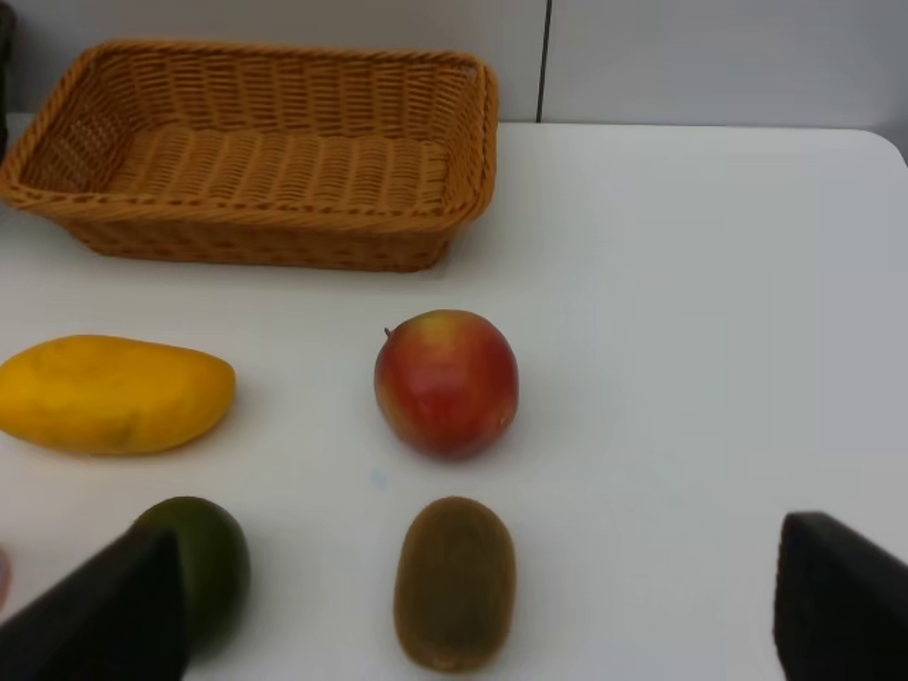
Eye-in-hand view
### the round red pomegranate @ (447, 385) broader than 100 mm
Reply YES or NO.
NO.

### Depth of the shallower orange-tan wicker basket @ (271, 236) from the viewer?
Approximately 523 mm.

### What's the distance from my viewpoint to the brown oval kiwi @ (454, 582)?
368 mm, roughly.

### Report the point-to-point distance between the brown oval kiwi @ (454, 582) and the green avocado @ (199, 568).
Around 109 mm, point to point.

